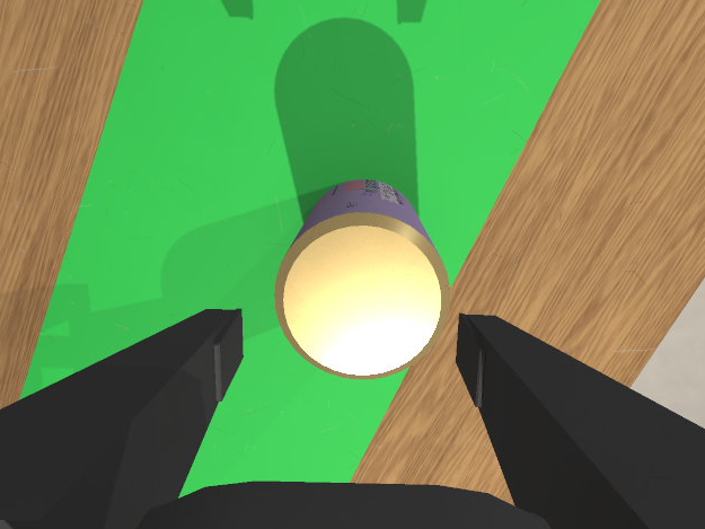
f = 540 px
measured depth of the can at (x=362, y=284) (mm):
195
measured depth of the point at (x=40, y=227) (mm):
320
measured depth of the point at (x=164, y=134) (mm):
302
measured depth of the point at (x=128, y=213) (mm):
315
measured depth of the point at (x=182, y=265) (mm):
322
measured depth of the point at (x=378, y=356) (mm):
202
